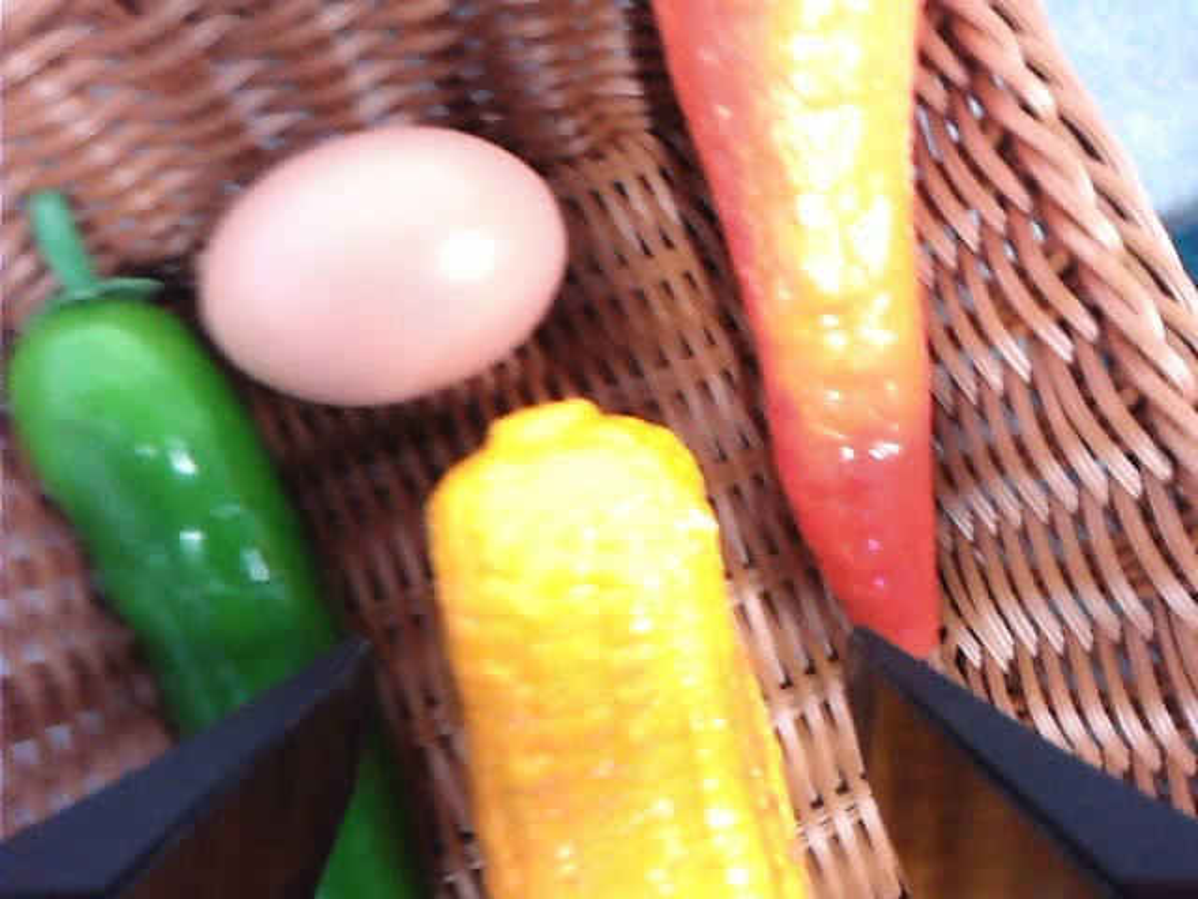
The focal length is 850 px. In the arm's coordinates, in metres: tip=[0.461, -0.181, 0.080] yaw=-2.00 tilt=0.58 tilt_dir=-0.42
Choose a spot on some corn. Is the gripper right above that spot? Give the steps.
Corn: pixel (599, 656)
Going straight down, the gripper lands at: (620, 655)
Error right in the picture ≈ -0.003 m
Error up in the picture ≈ 0.000 m
Picture right, in the arm's axes = (cos(yaw), sin(yaw)) = (cos(-2.00), sin(-2.00)) = (-0.416, -0.909)
Picture up, in the arm's axes = (-sin(yaw), cos(yaw)) = (0.909, -0.416)
Move = error right · picture right + error up · picture up = -0.003 · (-0.416, -0.909) + 0.000 · (0.909, -0.416) = (0.001, 0.003) m
Target = tip + move = (0.461, -0.181) + (0.001, 0.003) = (0.462, -0.178) m
Distance to move = √(0.001² + 0.003²) = 0.003 m
Lined up (within 0.02 m)? 0.003 < 0.02, so yes
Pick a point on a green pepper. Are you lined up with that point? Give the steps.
Green pepper: pixel (160, 487)
Going straight down, the gripper lands at: (620, 655)
Error right in the picture ≈ -0.071 m
Error up in the picture ≈ 0.026 m
Picture right, in the arm's axes = (cos(yaw), sin(yaw)) = (cos(-2.00), sin(-2.00)) = (-0.416, -0.909)
Picture up, in the arm's axes = (-sin(yaw), cos(yaw)) = (0.909, -0.416)
Move = error right · picture right + error up · picture up = -0.071 · (-0.416, -0.909) + 0.026 · (0.909, -0.416) = (0.053, 0.054) m
Target = tip + move = (0.461, -0.181) + (0.053, 0.054) = (0.514, -0.127) m
Distance to move = √(0.053² + 0.054²) = 0.076 m
Lined up (within 0.02 m)? 0.076 ≥ 0.02, so no
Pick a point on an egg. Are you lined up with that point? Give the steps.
Egg: pixel (384, 263)
Going straight down, the gripper lands at: (620, 655)
Error right in the picture ≈ -0.036 m
Error up in the picture ≈ 0.059 m
Picture right, in the arm's axes = (cos(yaw), sin(yaw)) = (cos(-2.00), sin(-2.00)) = (-0.416, -0.909)
Picture up, in the arm's axes = (-sin(yaw), cos(yaw)) = (0.909, -0.416)
Move = error right · picture right + error up · picture up = -0.036 · (-0.416, -0.909) + 0.059 · (0.909, -0.416) = (0.069, 0.008) m
Target = tip + move = (0.461, -0.181) + (0.069, 0.008) = (0.530, -0.173) m
Distance to move = √(0.069² + 0.008²) = 0.069 m
Lined up (within 0.02 m)? 0.069 ≥ 0.02, so no
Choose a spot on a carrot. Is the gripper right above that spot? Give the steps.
Carrot: pixel (824, 300)
Going straight down, the gripper lands at: (620, 655)
Error right in the picture ≈ 0.031 m
Error up in the picture ≈ 0.052 m
Picture right, in the arm's axes = (cos(yaw), sin(yaw)) = (cos(-2.00), sin(-2.00)) = (-0.416, -0.909)
Picture up, in the arm's axes = (-sin(yaw), cos(yaw)) = (0.909, -0.416)
Move = error right · picture right + error up · picture up = 0.031 · (-0.416, -0.909) + 0.052 · (0.909, -0.416) = (0.034, -0.050) m
Target = tip + move = (0.461, -0.181) + (0.034, -0.050) = (0.495, -0.231) m
Distance to move = √(0.034² + (-0.050)²) = 0.060 m
Lined up (within 0.02 m)? 0.060 ≥ 0.02, so no
